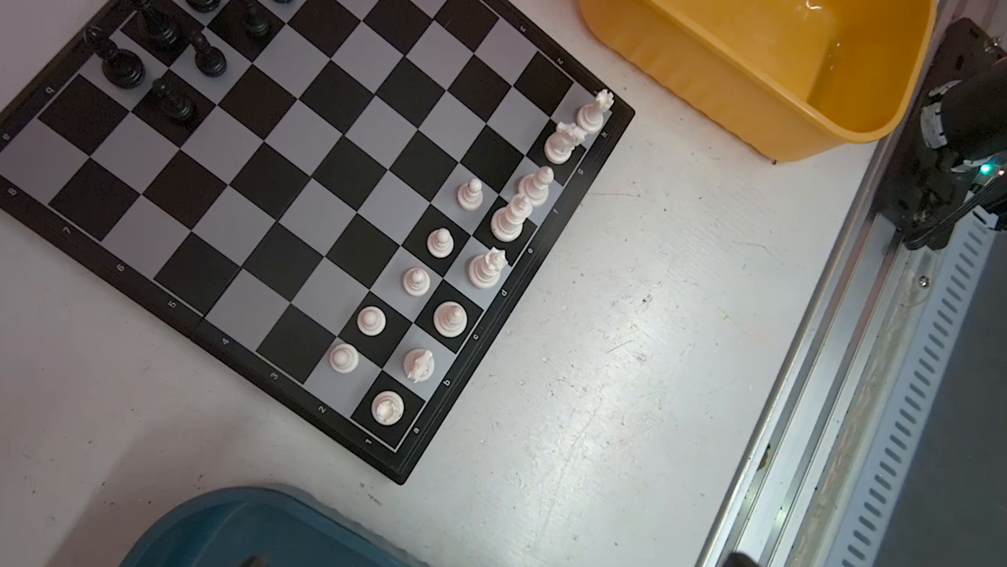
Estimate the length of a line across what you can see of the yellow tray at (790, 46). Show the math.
Physical size ≈ 23.5 cm
Opposite edges: (596, 36), (929, 36)
Apparent size = 929 − 596 = 333 px
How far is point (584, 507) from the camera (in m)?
0.312
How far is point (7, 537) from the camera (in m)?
0.246
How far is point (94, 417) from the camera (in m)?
0.258
